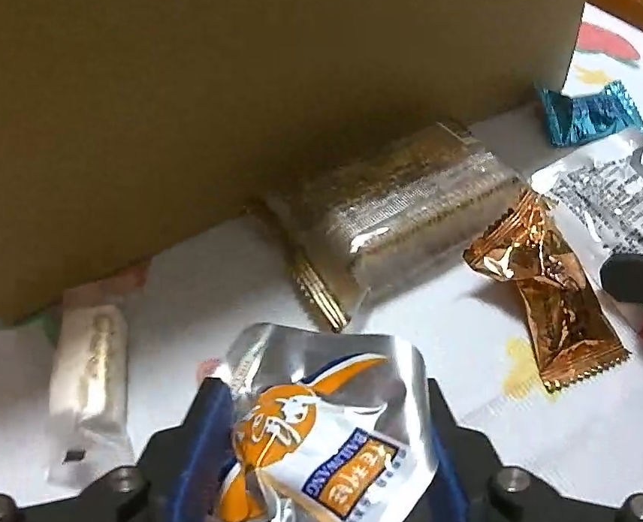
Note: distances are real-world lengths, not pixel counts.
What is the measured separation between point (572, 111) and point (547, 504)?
0.199m

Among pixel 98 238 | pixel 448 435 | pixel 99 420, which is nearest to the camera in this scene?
pixel 448 435

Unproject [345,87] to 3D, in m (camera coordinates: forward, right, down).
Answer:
(0.157, 0.008, -0.062)

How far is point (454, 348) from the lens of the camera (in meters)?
0.139

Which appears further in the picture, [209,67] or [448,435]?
[209,67]

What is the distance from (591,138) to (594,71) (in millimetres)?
100

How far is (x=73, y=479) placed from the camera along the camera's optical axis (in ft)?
0.385

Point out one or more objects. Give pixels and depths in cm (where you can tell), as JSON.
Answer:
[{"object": "silver-and-orange pouch", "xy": [327, 448], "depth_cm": 9.1}, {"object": "big cardboard box", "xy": [207, 52], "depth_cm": 12.2}, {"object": "pale bar", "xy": [90, 374], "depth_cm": 12.6}, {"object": "copper foil wrapper", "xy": [553, 291], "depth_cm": 13.4}, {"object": "clear-wrapped biscuit pack", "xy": [395, 216]}]

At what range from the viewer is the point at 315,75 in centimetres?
14.7

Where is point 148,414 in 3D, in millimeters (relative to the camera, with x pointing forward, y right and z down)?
(132, -54, 47)

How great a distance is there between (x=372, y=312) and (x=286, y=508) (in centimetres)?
7.6

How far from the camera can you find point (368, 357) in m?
0.104

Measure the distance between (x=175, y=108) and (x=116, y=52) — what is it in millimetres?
28

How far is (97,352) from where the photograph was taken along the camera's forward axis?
130 millimetres

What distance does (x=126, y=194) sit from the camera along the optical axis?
144 mm

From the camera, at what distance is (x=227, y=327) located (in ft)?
0.492

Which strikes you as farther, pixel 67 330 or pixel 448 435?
pixel 67 330

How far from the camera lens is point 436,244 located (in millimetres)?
152
